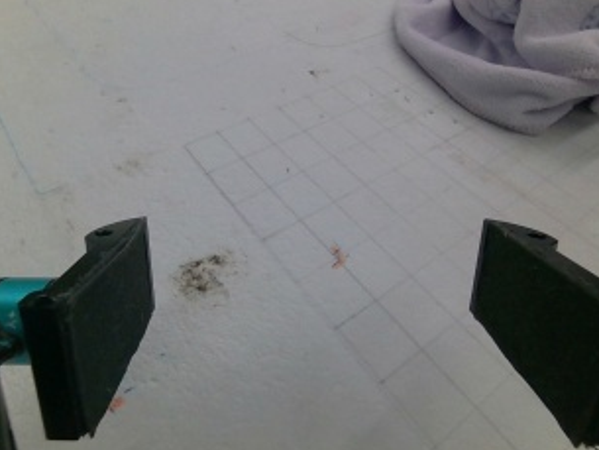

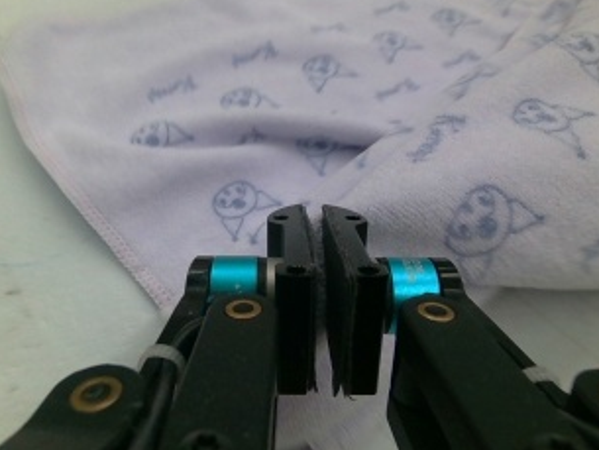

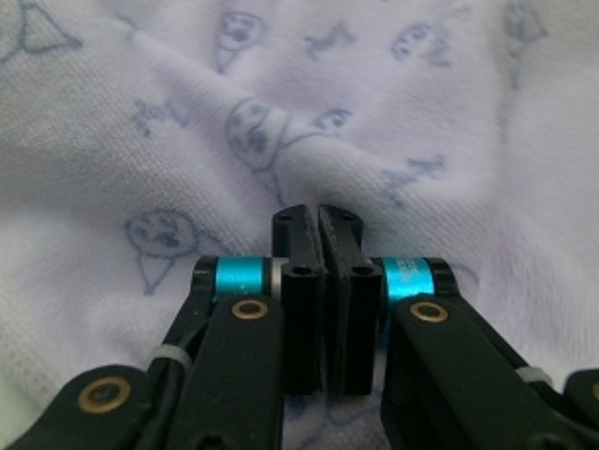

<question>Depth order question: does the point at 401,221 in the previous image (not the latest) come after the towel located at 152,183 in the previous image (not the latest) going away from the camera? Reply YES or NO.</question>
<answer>NO.</answer>
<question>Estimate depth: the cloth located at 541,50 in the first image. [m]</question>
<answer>0.227</answer>
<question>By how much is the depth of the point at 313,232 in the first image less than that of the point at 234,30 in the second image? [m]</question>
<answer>0.072</answer>
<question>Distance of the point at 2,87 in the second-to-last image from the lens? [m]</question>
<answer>0.208</answer>
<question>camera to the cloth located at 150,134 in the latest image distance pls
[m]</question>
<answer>0.101</answer>
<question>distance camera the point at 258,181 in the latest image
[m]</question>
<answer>0.112</answer>
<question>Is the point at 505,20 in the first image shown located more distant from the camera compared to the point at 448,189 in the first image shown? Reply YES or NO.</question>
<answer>YES.</answer>
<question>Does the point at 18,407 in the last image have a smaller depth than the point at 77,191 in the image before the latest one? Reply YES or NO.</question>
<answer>YES.</answer>
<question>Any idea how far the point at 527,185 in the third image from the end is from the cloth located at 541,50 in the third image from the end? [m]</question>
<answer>0.074</answer>
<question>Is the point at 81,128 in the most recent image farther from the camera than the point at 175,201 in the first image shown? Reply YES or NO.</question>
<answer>NO.</answer>
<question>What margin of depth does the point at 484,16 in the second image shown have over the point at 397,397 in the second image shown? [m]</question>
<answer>0.216</answer>
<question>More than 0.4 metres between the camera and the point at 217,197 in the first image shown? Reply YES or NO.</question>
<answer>NO.</answer>
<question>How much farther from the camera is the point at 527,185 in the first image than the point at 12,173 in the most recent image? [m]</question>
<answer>0.120</answer>
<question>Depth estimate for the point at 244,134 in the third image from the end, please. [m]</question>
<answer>0.220</answer>
